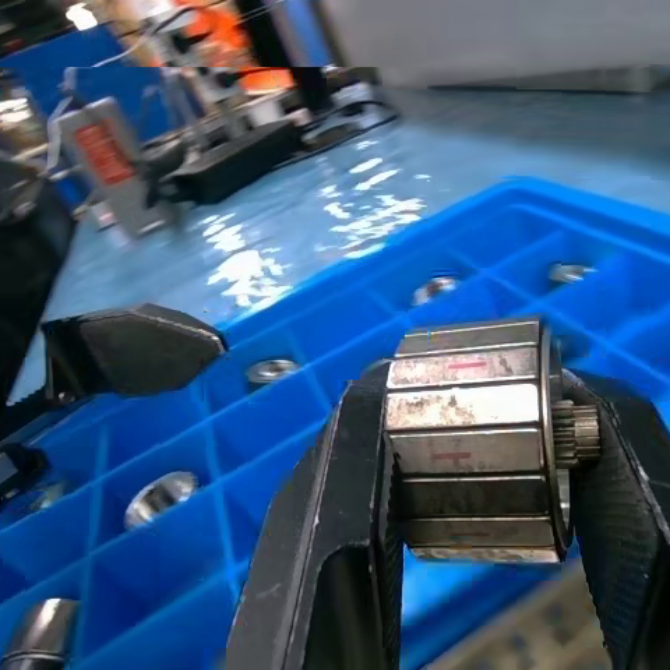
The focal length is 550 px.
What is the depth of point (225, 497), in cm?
22.0
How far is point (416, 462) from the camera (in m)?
0.076
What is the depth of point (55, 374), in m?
0.169
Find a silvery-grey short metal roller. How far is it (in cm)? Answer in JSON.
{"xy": [485, 433], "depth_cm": 7.3}
